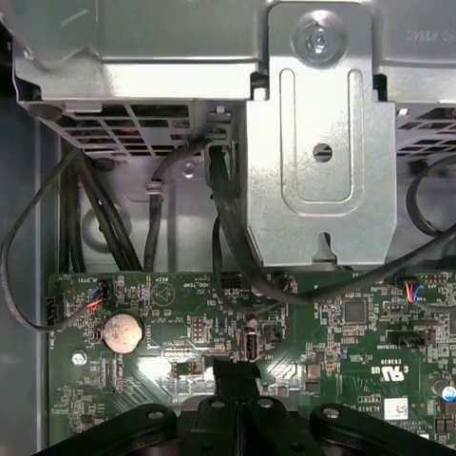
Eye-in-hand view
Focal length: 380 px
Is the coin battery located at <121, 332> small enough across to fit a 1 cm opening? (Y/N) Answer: N.
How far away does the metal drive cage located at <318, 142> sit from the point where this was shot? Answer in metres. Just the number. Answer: 0.119
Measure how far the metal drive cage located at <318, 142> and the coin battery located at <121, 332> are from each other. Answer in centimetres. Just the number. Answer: 13.4
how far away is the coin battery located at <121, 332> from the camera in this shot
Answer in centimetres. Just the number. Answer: 19.2
